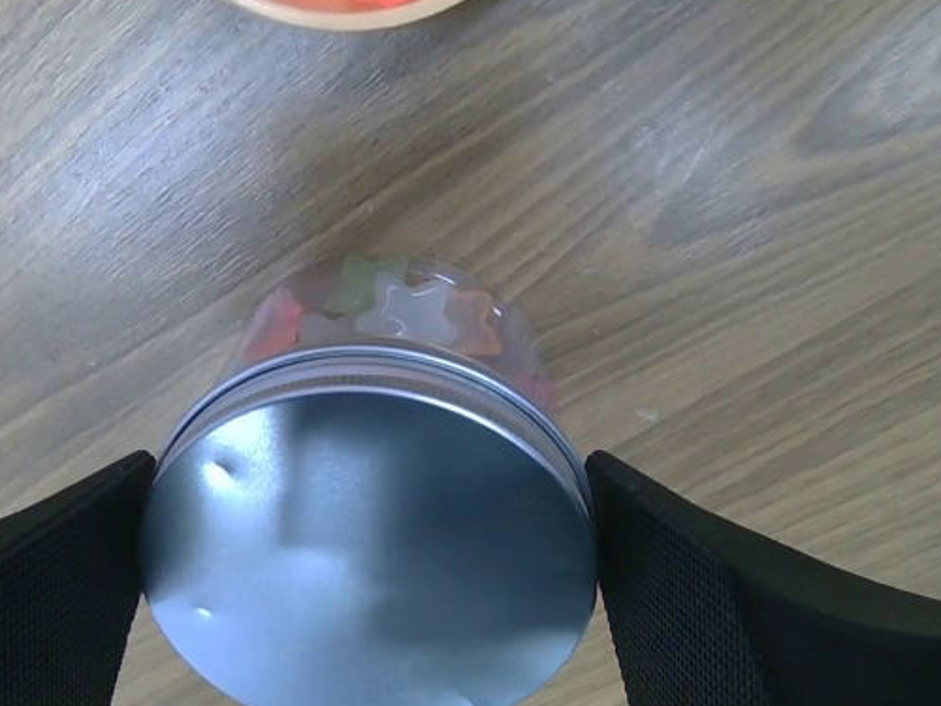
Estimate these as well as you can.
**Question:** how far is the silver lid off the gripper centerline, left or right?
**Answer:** right 0.2 cm

